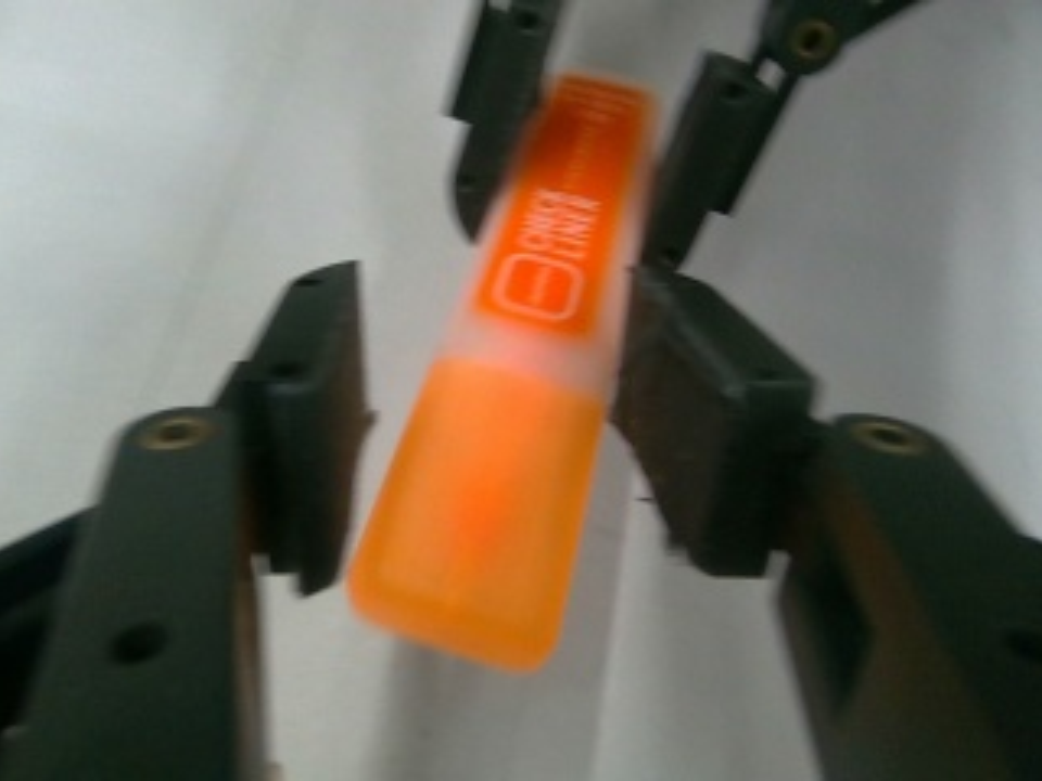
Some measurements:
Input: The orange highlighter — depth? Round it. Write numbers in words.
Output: Nine centimetres
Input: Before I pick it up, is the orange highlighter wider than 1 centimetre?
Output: Yes
